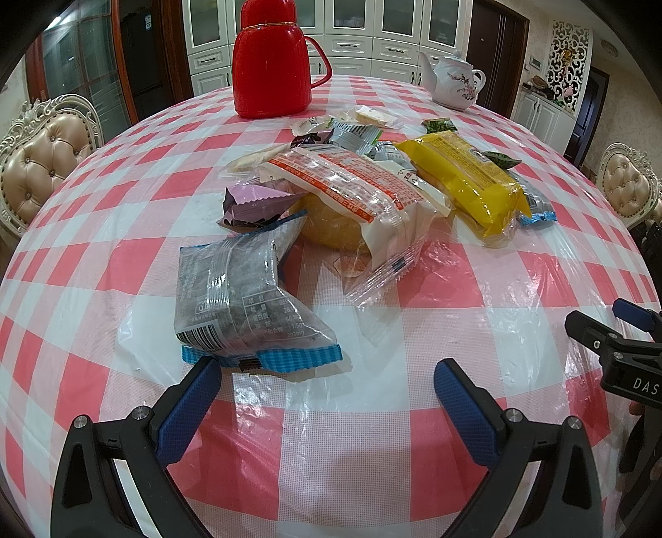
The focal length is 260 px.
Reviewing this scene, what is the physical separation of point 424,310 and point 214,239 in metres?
0.144

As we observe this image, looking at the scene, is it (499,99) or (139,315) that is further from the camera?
(499,99)

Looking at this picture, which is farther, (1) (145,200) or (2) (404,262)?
(1) (145,200)

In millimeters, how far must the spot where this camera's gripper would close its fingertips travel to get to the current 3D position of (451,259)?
101

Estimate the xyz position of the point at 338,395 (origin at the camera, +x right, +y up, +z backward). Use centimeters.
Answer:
(0.5, -4.9, -10.7)

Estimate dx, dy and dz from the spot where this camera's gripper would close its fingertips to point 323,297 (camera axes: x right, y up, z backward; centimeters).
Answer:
(-0.1, 2.8, -0.8)

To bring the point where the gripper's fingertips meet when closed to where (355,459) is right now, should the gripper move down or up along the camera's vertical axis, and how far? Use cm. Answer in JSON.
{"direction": "down", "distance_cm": 3.9}

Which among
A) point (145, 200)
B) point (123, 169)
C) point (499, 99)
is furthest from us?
point (499, 99)

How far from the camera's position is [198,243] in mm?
165

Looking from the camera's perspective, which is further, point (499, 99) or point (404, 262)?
point (499, 99)

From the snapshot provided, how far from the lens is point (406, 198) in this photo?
0.116 m

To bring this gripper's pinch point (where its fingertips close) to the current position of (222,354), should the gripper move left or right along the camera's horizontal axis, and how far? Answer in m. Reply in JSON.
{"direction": "left", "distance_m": 0.044}

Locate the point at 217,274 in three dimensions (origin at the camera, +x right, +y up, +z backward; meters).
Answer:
(-0.047, 0.005, -0.103)

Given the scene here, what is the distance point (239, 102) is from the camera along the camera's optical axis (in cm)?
32.1

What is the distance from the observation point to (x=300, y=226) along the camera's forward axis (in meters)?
0.127

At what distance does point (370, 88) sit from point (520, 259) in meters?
0.619

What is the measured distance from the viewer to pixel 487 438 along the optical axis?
59 mm

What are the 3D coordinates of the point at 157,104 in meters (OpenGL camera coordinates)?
(-1.316, 1.409, -1.280)

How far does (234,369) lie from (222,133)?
0.347 m

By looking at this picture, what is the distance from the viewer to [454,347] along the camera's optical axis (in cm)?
11.9

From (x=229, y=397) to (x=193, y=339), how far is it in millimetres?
33

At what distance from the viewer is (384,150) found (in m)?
0.202

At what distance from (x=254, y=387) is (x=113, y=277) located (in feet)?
0.481

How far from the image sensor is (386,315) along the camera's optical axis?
0.131 meters

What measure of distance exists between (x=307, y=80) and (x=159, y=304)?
0.403 m

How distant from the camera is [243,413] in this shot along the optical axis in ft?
0.329

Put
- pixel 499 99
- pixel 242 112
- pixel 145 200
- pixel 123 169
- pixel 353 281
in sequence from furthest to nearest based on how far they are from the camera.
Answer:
pixel 499 99
pixel 242 112
pixel 123 169
pixel 145 200
pixel 353 281
